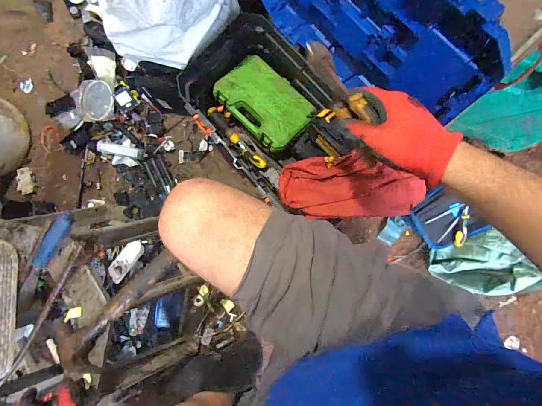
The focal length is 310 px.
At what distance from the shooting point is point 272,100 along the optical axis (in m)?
0.76

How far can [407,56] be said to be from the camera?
53.1 cm

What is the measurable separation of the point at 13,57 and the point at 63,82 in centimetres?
17.2

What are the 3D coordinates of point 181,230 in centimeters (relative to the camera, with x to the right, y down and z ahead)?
(-11.0, 3.3, 37.6)

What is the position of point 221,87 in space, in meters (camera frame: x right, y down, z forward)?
(-0.123, -0.283, 0.752)

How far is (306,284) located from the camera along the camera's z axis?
1.197 feet

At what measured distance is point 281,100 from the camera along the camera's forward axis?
76.2cm

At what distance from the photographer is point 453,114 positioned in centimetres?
52.7

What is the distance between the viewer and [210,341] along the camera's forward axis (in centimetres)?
84.3

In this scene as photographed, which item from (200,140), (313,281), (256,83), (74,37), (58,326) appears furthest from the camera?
(74,37)

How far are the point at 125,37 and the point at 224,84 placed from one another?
0.23 metres

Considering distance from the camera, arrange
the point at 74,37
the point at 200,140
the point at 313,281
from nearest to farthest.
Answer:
the point at 313,281 < the point at 200,140 < the point at 74,37

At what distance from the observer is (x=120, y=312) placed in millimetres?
507

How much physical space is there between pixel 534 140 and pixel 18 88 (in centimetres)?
142.6

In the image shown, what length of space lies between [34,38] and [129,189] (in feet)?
2.08

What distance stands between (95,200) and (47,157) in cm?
23.2

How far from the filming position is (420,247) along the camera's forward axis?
0.81 m

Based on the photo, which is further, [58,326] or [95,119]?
[95,119]

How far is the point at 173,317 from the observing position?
33.38 inches

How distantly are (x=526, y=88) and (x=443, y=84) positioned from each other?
220 mm

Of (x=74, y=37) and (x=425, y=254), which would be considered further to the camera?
(x=74, y=37)

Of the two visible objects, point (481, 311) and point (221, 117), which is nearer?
point (481, 311)

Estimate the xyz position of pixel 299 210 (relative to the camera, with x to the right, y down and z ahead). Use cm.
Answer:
(5.8, 1.4, 63.9)
